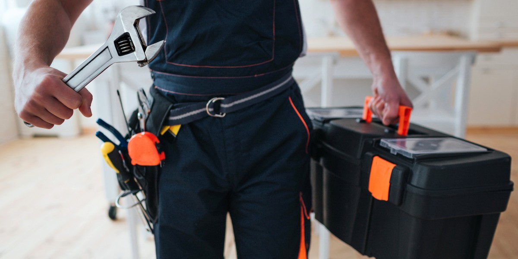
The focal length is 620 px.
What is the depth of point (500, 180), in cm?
112.0
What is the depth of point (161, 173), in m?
1.23
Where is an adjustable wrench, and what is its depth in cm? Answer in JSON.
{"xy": [116, 49], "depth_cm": 95.2}
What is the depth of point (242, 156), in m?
1.19
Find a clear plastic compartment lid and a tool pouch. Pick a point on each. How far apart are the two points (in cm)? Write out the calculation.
Clear plastic compartment lid: at (428, 146), depth: about 118.5 cm
Tool pouch: at (150, 171), depth: about 125.0 cm
Gap in the image plane: about 54.7 cm
Depth gap = 125.0 - 118.5 = 6.5 cm
Distance = sqrt(gap in the image plane^2 + depth gap^2) = sqrt(54.7^2 + 6.5^2) = 55.1 cm
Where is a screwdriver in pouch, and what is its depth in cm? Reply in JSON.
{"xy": [118, 166], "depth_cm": 124.7}
